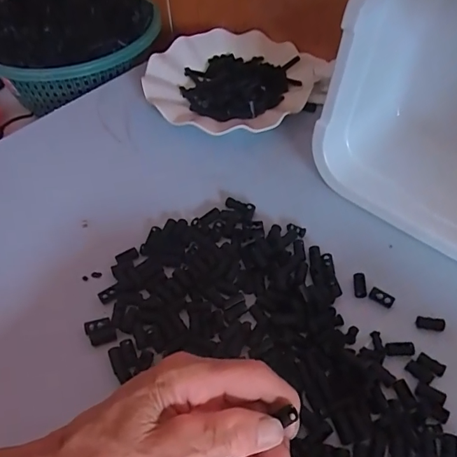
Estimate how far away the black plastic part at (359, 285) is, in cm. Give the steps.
Edge pixels: (358, 272), (361, 298)
Real span: about 2.0 cm
Span in the image = sqrt((361 - 358)^2 + (298 - 272)^2) = 26 px
Focal length: about 450 px
Depth = focal length * real span / span in the image = 450 * 2.0 / 26 = 34.6 cm
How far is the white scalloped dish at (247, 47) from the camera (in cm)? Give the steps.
Edge pixels: (146, 68), (328, 78)
Real span: about 20.0 cm
Span in the image = sqrt((328 - 146)^2 + (78 - 68)^2) = 182 px
Depth = focal length * real span / span in the image = 450 * 20.0 / 182 = 49.5 cm
